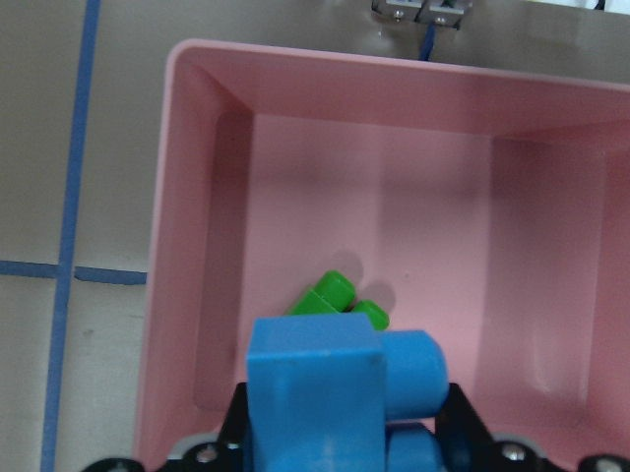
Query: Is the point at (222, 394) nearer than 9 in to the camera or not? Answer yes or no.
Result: no
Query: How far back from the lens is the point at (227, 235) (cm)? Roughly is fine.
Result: 31 cm
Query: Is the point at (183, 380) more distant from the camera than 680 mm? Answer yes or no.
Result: no
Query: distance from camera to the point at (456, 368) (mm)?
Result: 325 mm
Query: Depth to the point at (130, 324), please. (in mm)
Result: 310 mm
